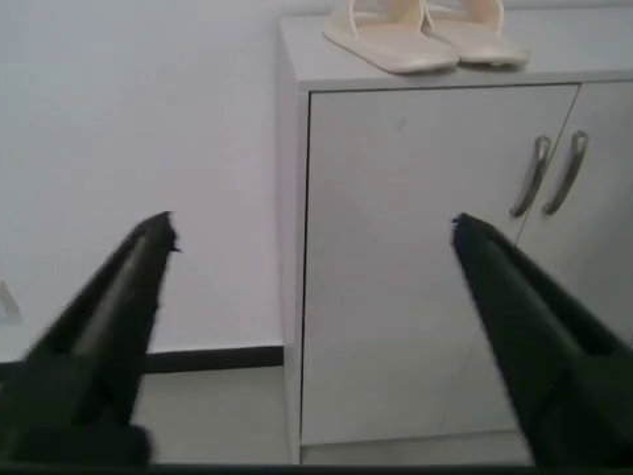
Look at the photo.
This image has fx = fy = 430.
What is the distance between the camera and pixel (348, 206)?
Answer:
The camera is 38.8 centimetres from pixel (348, 206).
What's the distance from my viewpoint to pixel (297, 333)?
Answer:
48.5 centimetres or so.
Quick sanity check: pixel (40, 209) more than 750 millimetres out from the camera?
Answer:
no
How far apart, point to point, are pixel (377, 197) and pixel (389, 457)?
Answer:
Around 57.1 centimetres.
